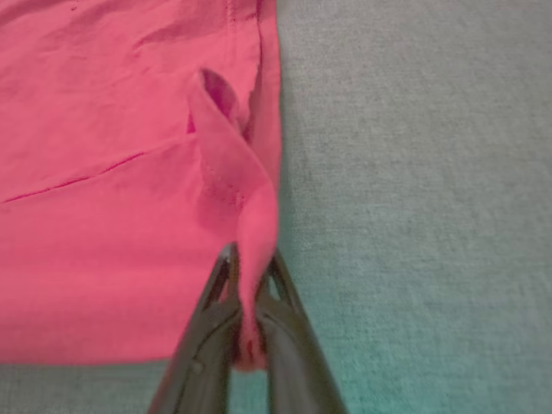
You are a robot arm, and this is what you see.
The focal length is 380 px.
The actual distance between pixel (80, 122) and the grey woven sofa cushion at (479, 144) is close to 175mm.
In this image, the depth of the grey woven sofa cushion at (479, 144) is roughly 164mm.
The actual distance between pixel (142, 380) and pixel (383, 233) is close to 101mm.
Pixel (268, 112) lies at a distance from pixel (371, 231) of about 68mm.
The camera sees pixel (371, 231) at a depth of 147mm.
